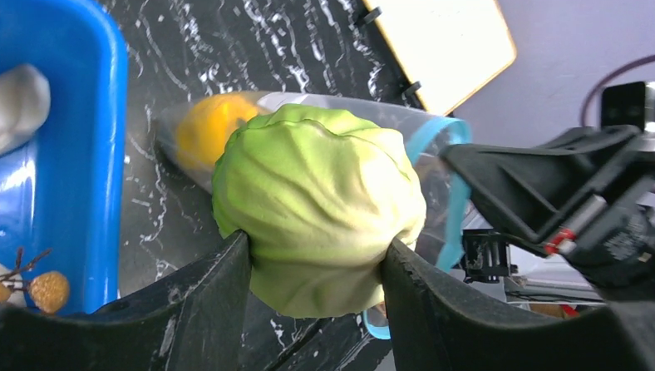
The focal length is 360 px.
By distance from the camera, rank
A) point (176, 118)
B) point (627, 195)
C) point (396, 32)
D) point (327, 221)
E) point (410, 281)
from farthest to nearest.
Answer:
point (396, 32) > point (176, 118) > point (627, 195) > point (327, 221) > point (410, 281)

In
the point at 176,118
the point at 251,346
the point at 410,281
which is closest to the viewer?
the point at 410,281

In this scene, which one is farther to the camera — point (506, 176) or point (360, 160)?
point (506, 176)

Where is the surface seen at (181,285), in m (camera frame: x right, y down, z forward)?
(-0.035, 0.024, 0.085)

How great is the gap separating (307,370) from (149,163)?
0.325 m

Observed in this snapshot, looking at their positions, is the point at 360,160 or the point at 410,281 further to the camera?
the point at 360,160

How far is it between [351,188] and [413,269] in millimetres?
36

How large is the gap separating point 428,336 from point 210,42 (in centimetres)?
43.2

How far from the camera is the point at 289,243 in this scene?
4.93 inches

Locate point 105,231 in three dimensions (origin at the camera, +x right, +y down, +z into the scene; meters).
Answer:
(-0.138, 0.029, 0.219)

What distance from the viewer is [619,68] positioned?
621 millimetres

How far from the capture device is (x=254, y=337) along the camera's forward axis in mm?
418

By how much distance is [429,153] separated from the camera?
0.248 metres

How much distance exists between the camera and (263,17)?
481 mm

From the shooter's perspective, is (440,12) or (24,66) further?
(440,12)

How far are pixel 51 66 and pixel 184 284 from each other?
0.271 metres

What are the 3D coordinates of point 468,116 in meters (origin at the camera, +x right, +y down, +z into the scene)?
(0.319, -0.155, 0.821)

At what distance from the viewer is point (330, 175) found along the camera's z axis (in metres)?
0.124

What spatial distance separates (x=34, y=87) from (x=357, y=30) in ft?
1.588

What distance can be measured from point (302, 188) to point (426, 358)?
0.213 ft

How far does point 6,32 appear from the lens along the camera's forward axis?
237mm

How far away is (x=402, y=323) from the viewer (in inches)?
4.07

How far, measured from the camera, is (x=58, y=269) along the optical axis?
0.250 m
